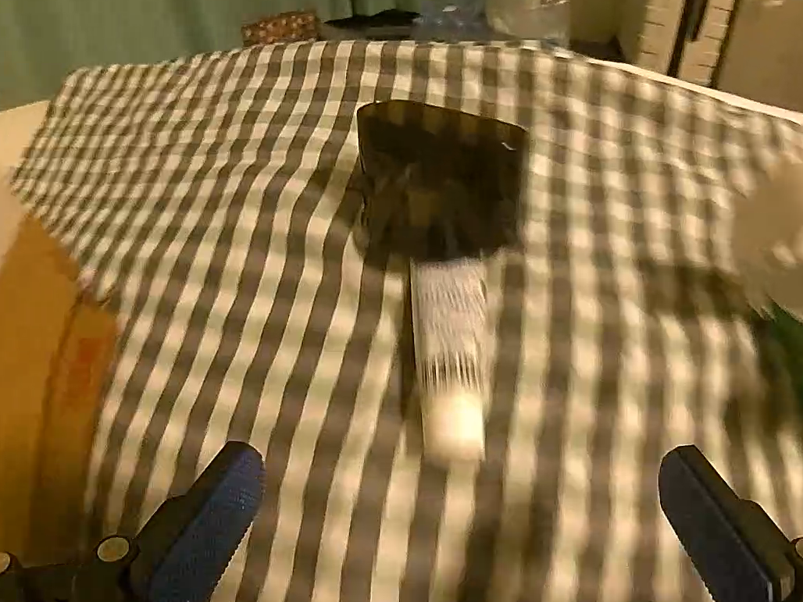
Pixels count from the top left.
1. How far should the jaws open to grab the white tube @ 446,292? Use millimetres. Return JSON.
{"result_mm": 24}
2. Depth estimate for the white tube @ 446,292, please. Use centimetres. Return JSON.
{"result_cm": 17}
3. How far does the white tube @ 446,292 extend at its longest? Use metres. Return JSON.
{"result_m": 0.07}
